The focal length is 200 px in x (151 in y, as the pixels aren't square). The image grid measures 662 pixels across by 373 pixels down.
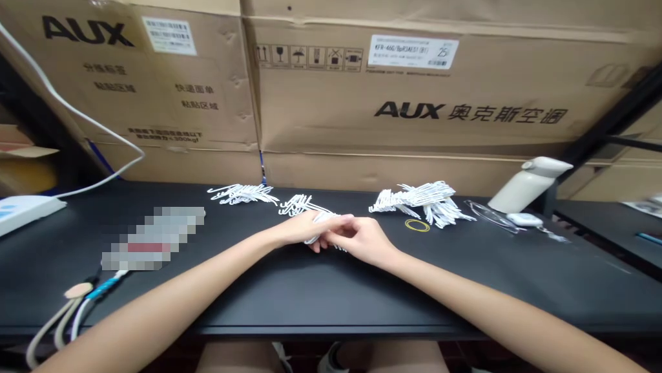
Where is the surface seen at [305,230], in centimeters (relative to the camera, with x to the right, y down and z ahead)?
(-3.5, 8.0, 27.3)

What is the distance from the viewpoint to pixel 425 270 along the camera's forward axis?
242 mm

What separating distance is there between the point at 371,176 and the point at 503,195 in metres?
0.331

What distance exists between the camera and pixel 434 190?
0.448m

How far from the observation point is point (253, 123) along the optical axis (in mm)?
437

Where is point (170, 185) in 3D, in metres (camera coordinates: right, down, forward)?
(-0.421, -0.002, 0.520)

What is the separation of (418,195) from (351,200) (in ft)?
0.732

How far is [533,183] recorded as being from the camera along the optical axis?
472mm

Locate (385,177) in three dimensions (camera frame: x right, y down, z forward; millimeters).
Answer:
(144, -30, 551)

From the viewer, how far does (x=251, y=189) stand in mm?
466

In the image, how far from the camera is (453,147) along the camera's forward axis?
1.586ft

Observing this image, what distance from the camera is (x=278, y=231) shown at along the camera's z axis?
26.9cm

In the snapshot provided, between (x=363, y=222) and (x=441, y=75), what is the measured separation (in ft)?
1.208

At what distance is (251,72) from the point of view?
38.6cm

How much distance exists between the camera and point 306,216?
0.313 metres
